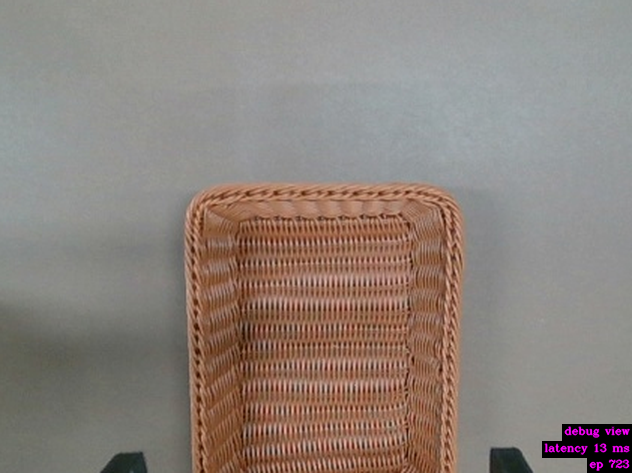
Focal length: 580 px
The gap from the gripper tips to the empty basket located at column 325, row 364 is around 0.421 m.
